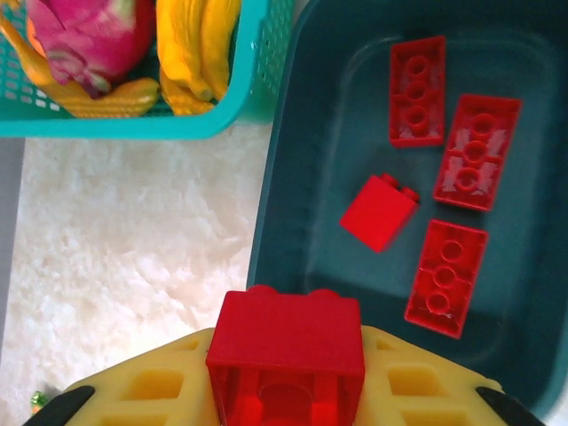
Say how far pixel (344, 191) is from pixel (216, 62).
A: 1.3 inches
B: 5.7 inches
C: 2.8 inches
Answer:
B
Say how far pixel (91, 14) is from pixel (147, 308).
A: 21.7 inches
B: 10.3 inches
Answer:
B
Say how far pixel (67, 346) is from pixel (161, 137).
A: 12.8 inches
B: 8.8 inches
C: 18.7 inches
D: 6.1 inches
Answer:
A
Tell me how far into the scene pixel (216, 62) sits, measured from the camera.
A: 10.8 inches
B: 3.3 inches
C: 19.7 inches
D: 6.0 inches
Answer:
A
